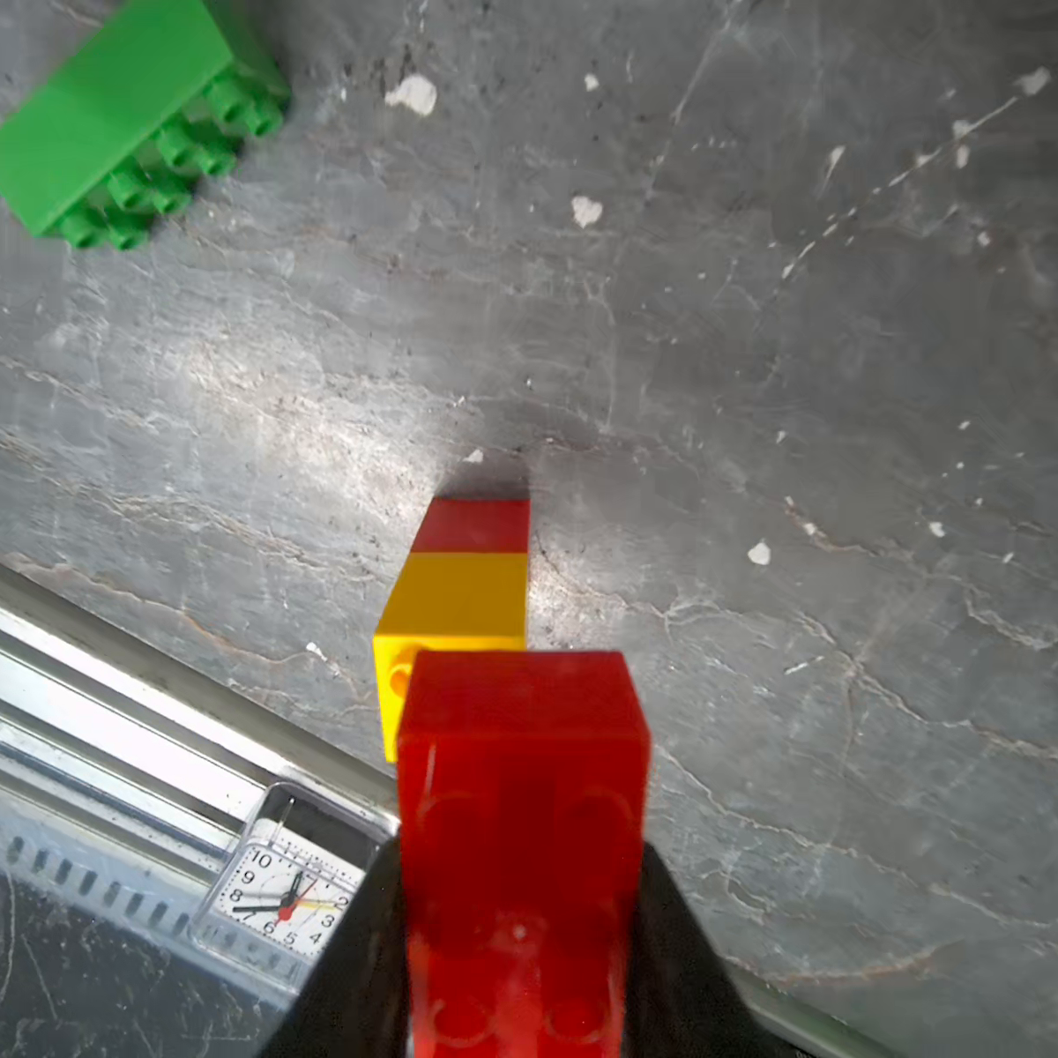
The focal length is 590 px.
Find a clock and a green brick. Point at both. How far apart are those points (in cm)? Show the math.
Clock: pixel (276, 905), depth: about 23.2 cm
Green brick: pixel (140, 119), depth: about 13.0 cm
Offset across the image: about 22.1 cm
Depth offset = 23.2 - 13.0 = 10.2 cm
Total distance = sqrt(offset across the image^2 + depth offset^2) = sqrt(22.1^2 + 10.2^2) = 24.3 cm
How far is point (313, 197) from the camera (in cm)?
16.2
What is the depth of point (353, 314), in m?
0.172
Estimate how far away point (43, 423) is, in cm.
18.7
